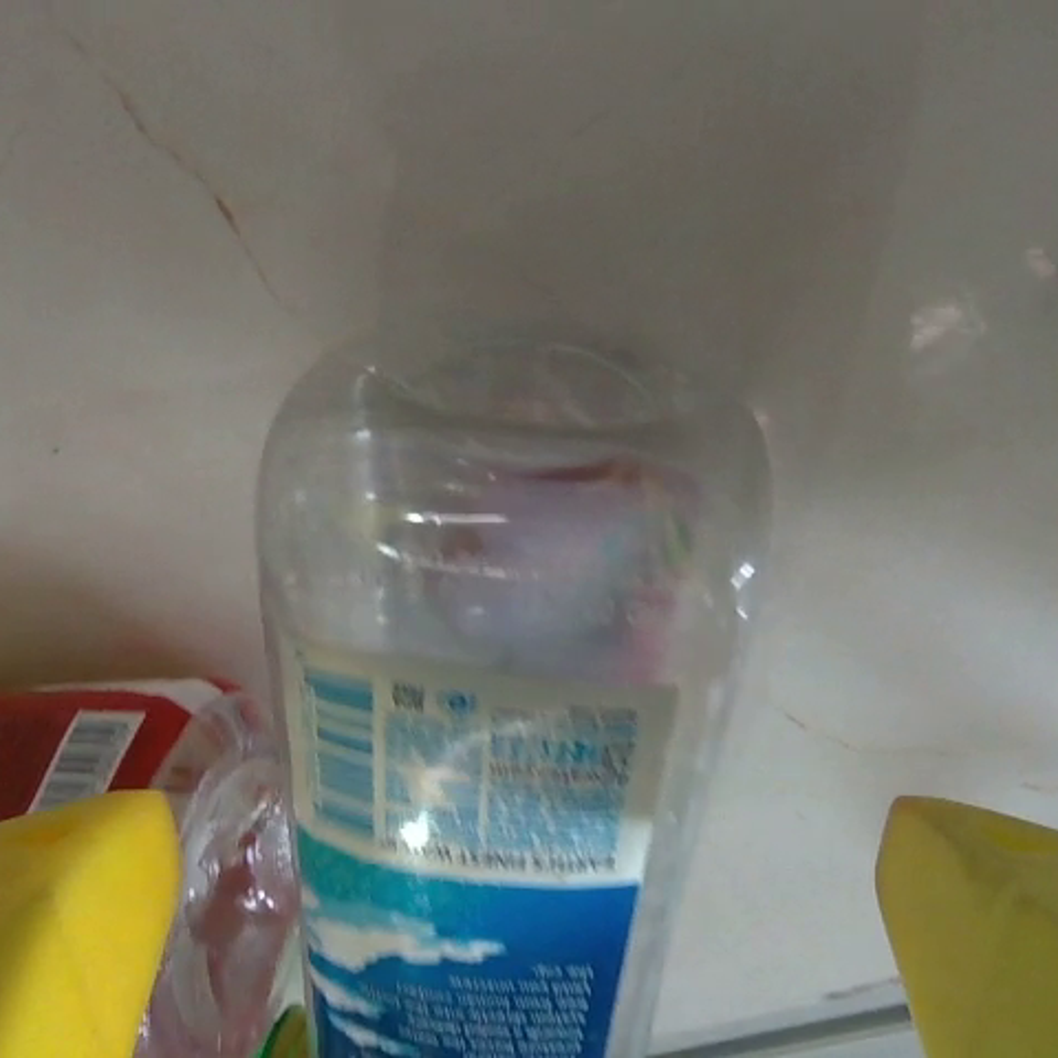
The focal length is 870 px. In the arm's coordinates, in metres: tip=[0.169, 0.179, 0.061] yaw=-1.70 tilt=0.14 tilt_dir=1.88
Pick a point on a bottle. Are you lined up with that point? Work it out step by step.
Bottle: pixel (514, 519)
Spot straight below the gripper: (530, 839)
Offset right in the picture ≈ -0.003 m
Offset up in the picture ≈ 0.034 m
Picture right, in the arm's axes = (cos(yaw), sin(yaw)) = (cos(-1.70), sin(-1.70)) = (-0.129, -0.992)
Picture up, in the arm's axes = (-sin(yaw), cos(yaw)) = (0.992, -0.129)
Move = offset right × picture right + offset up × picture up = -0.003 × (-0.129, -0.992) + 0.034 × (0.992, -0.129) = (0.034, -0.001) m
Goal = tip + move = (0.169, 0.179) + (0.034, -0.001) = (0.203, 0.178) m
Length of the move = √(0.034² + (-0.001)²) = 0.034 m
Lined up (within 0.02 m)? 0.034 ≥ 0.02, so no
